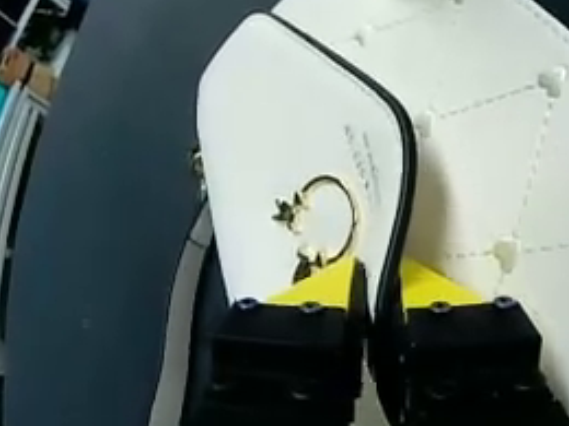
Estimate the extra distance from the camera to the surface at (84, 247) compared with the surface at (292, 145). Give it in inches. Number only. 7.3
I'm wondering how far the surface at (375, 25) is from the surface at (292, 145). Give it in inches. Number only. 1.9
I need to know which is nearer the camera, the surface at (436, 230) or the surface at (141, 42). surface at (436, 230)
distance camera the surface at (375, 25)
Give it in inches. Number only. 5.5
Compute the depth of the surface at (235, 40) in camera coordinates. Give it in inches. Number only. 7.1
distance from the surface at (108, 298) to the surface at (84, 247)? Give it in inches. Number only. 2.5
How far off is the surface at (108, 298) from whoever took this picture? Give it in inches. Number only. 11.2
